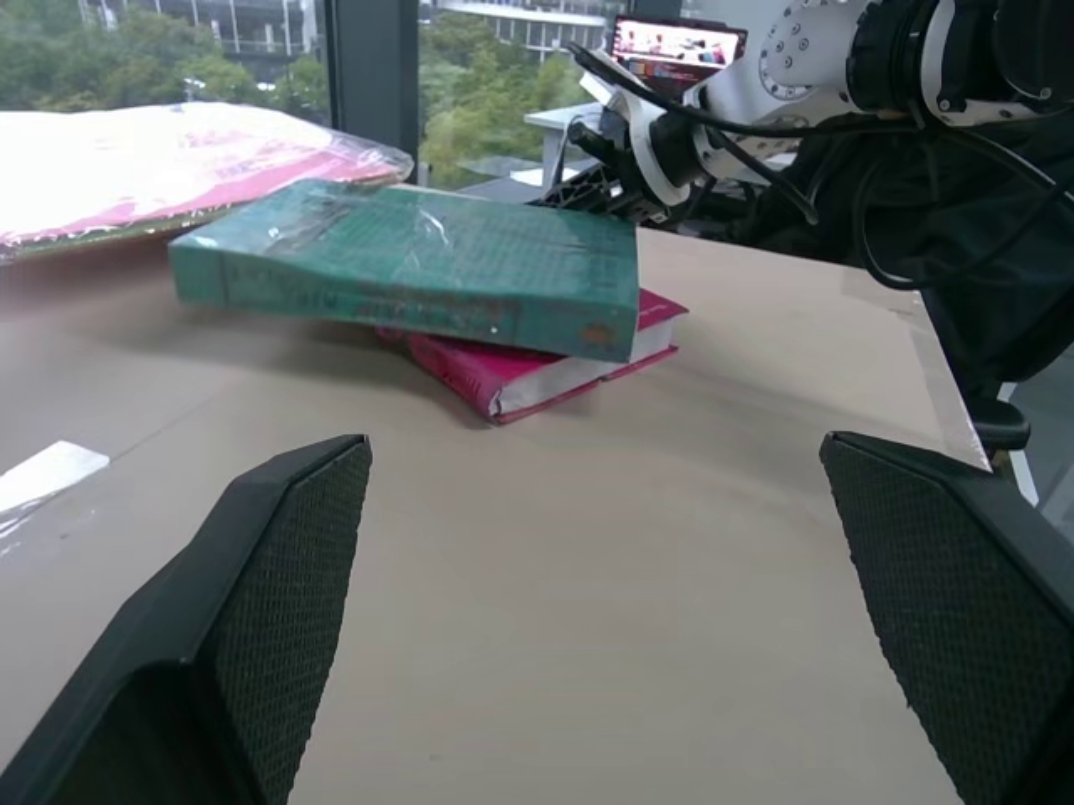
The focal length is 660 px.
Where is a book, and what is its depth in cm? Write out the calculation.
Position in the image: (442, 264)
Edges: (196, 231), (636, 292)
Span in the image = √((636 - 196)² + (292 - 231)²) = 444 px
True span ≈ 24.3 cm
Distance = focal length · true span / span in the image = 660 · 24.3 / 444 = 36.1 cm
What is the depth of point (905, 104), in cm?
30.6
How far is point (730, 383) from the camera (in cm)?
39.3
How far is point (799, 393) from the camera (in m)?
0.393
